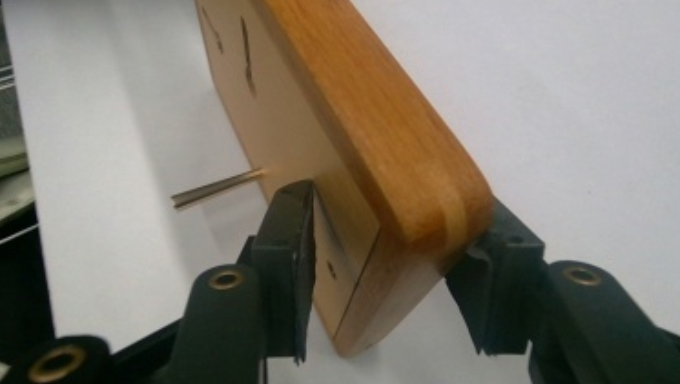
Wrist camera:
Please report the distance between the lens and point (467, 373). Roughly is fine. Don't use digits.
One hundred sixty-six millimetres.

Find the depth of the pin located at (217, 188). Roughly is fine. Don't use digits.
One hundred eighty millimetres.

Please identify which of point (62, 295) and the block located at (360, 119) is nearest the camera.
The block located at (360, 119).

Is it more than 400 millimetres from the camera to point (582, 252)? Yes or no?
No.

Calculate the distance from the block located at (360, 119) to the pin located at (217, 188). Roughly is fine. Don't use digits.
One hundred twenty-three millimetres.

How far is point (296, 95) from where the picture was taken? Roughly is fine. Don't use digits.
Eighty-eight millimetres.

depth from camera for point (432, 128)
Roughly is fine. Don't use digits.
Seventy-two millimetres.

